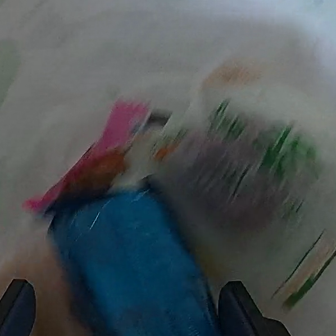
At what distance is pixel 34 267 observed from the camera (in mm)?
150

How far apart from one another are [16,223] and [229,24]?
16.5 centimetres

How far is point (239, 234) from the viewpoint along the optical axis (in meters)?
0.12

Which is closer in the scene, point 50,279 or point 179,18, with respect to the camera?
point 50,279

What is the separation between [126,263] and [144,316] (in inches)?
0.76

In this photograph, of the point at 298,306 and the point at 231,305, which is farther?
the point at 298,306

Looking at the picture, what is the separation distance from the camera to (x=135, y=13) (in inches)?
8.36

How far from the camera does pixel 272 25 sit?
0.19 m

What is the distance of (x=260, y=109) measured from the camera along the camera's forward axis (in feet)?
0.41

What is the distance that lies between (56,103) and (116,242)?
10.8 centimetres

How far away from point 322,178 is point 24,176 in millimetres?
143

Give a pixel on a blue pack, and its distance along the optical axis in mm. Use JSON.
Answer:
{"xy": [143, 309], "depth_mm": 104}

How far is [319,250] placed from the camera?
4.50 inches

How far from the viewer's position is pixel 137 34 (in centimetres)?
20.3

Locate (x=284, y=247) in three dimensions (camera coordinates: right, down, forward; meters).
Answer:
(0.042, 0.028, 0.117)

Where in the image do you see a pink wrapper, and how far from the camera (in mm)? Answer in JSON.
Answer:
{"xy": [107, 147], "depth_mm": 129}

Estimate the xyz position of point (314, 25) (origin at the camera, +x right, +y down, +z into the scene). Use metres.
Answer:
(0.091, -0.087, 0.186)

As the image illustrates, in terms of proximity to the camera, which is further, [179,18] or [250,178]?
[179,18]

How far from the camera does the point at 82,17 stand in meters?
0.22
